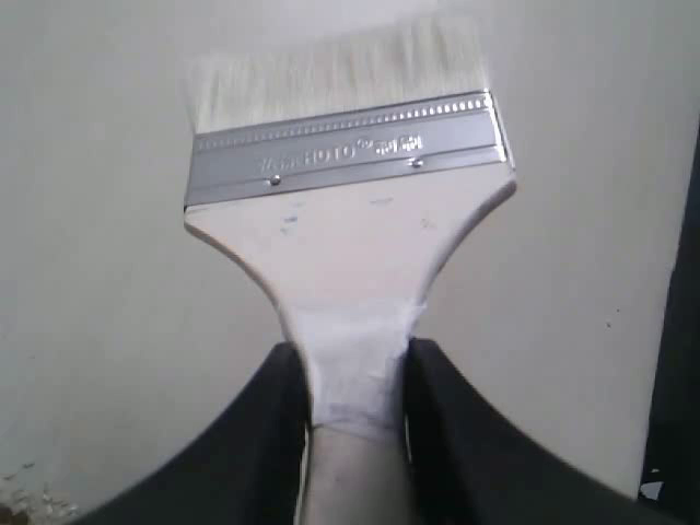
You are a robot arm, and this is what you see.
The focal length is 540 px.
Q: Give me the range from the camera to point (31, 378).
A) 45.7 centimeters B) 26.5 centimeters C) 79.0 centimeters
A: B
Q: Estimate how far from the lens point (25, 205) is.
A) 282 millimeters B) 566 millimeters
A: A
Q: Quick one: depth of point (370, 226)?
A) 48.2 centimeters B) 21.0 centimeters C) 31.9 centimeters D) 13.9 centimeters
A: D
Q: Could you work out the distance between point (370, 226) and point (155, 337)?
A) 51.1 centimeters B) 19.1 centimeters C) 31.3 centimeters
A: B
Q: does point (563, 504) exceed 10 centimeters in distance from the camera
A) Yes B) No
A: B
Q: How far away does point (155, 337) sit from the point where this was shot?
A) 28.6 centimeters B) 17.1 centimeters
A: A
